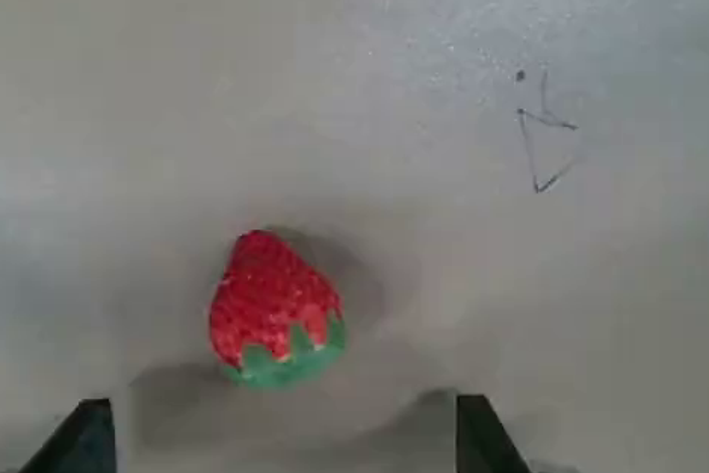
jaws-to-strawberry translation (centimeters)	0.2 to the left / 3.1 up / 1.9 back
